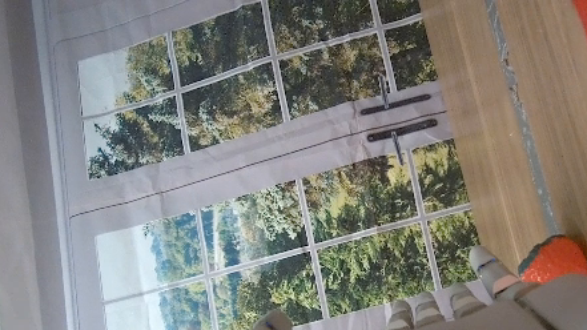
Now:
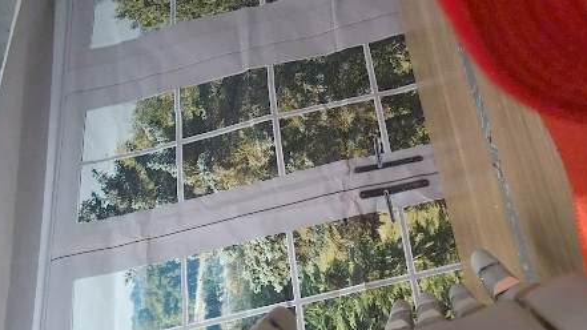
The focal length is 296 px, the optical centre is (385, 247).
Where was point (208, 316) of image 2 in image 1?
[227, 264]
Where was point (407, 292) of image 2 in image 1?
[418, 233]
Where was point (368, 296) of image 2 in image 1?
[379, 238]
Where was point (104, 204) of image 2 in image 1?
[112, 159]
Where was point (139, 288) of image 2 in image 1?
[158, 240]
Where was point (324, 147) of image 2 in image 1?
[327, 89]
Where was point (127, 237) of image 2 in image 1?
[139, 192]
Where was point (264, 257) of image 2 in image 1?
[276, 205]
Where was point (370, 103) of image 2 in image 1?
[373, 37]
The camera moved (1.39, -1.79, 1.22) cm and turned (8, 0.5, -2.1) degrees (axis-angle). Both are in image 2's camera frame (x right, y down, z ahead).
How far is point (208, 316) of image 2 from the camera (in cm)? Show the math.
In image 1: (227, 264)
Lens distortion: small, but non-square pixels can throw off triangulation
Depth by eye ≈ 50.5 cm
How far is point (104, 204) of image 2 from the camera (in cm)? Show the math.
In image 1: (112, 159)
Lens distortion: small, but non-square pixels can throw off triangulation
Depth by eye ≈ 56.5 cm
